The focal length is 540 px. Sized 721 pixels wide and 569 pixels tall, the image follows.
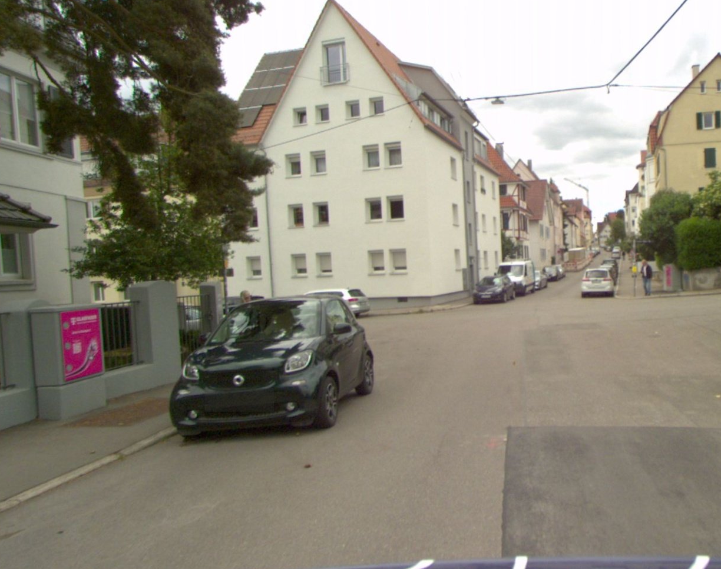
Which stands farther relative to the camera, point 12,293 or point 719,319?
point 12,293

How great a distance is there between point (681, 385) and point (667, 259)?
22.3 m

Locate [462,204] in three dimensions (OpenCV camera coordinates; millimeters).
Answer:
(6532, -5034, 33447)

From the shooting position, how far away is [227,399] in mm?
6262

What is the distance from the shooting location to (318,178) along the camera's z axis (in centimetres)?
3168

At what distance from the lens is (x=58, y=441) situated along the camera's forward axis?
7668 millimetres

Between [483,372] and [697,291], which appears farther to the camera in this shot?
[697,291]

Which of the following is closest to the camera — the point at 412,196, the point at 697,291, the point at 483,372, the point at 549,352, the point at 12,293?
the point at 483,372

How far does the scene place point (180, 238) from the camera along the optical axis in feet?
50.3

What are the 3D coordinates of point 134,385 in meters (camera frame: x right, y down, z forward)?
(-3.27, 1.58, 9.76)

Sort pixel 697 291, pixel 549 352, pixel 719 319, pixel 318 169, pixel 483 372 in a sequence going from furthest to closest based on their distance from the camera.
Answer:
pixel 318 169, pixel 697 291, pixel 719 319, pixel 549 352, pixel 483 372

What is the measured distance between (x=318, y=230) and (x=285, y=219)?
2.29m

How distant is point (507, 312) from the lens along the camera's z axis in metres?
22.4

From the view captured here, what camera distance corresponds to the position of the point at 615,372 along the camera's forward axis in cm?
825

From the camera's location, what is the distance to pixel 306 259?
108 feet

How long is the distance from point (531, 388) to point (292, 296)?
26.0 metres

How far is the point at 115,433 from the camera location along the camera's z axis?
25.7 ft

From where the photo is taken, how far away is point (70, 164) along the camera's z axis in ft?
57.8

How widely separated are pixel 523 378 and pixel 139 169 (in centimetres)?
1124

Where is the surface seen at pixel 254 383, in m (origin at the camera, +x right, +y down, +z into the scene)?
(-1.00, 1.05, 6.22)

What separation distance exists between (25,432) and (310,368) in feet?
12.5

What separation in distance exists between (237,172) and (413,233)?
1900 cm

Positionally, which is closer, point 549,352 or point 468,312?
point 549,352
